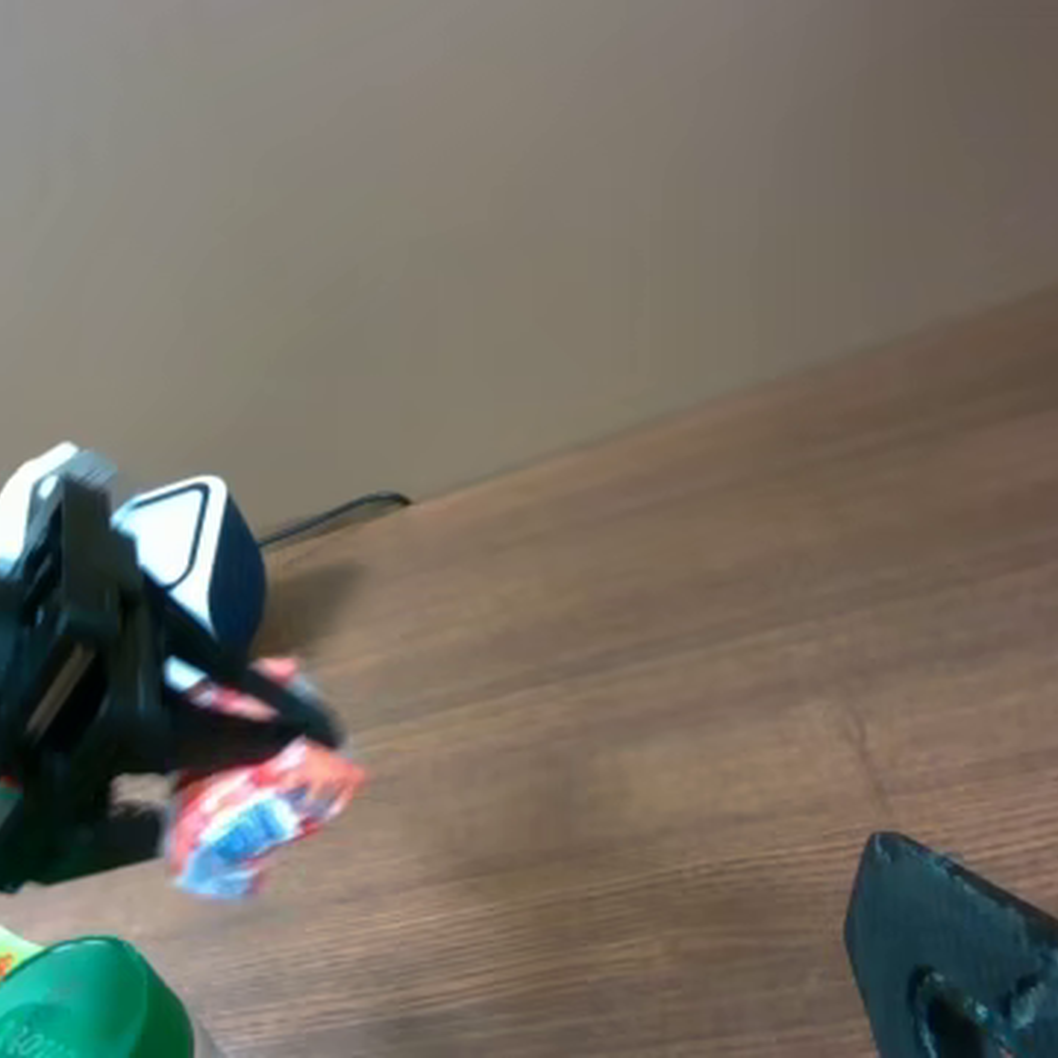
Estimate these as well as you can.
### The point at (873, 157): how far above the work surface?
0.109 m.

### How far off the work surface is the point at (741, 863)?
0.000 m.

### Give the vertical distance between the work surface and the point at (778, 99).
0.158 m.

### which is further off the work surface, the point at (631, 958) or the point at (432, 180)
The point at (432, 180).

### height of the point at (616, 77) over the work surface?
0.201 m.

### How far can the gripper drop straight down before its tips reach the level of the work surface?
0.184 m.

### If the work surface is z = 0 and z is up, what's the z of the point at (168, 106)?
0.283 m.

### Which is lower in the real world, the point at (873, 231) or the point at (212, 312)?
The point at (873, 231).

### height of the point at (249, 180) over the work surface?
0.230 m.

